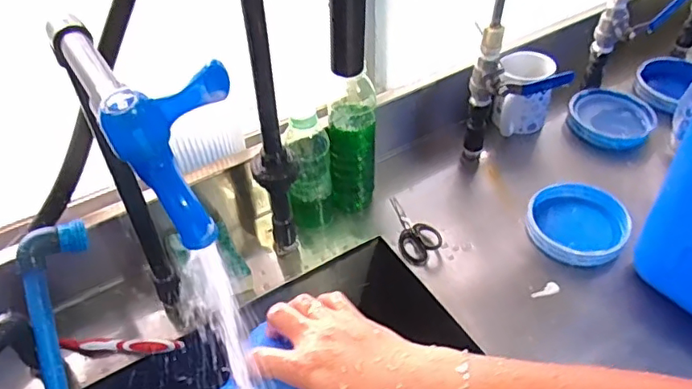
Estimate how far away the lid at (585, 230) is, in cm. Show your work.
Edge pixels: (525, 224), (631, 224)
True size ≈ 13.5 cm
Apparent size = 631 - 525 = 106 px
Focal length ≈ 560 px
Depth = focal length × true size / apparent size = 560 × 13.5 / 106 = 71.3 cm
